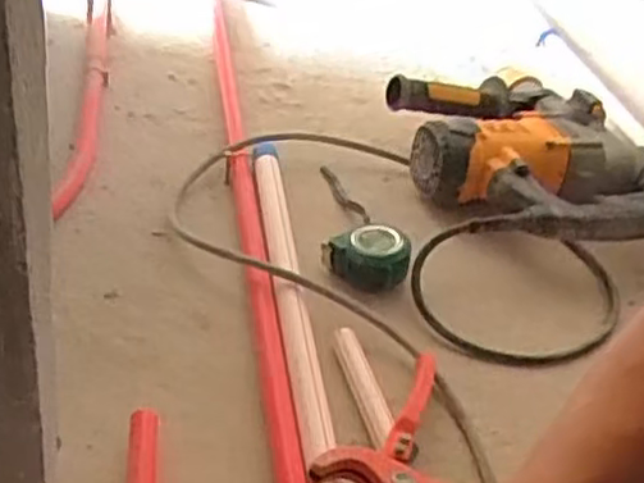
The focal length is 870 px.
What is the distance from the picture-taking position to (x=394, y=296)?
757 mm

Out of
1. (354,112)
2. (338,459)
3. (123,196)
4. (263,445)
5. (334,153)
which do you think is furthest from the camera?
(354,112)

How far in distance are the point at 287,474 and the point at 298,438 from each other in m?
0.035

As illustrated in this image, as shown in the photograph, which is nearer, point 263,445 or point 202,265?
point 263,445

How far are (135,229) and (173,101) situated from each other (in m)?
0.282

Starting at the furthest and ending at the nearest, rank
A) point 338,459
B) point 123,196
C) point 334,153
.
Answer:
point 334,153
point 123,196
point 338,459

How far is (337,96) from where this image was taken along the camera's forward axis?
1.101 m

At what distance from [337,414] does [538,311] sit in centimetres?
23.1

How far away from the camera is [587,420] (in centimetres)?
40.4

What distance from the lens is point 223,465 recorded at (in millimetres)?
606

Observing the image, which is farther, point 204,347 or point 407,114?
point 407,114

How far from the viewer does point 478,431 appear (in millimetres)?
660

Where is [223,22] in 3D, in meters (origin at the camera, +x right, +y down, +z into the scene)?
(-0.142, -0.308, 1.230)

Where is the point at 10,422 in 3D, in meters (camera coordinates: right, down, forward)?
(-0.121, 0.070, 0.325)

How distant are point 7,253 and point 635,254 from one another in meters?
0.698

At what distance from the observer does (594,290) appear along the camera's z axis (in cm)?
80.1

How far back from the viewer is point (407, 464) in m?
0.585

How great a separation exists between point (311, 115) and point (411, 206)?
20.2 centimetres

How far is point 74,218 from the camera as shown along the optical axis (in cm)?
80.5

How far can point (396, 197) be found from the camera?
92.1cm

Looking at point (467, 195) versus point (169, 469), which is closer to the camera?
point (169, 469)

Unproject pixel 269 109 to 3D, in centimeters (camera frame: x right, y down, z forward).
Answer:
(-6.5, -15.7, 104.4)

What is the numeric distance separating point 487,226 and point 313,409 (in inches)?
10.12
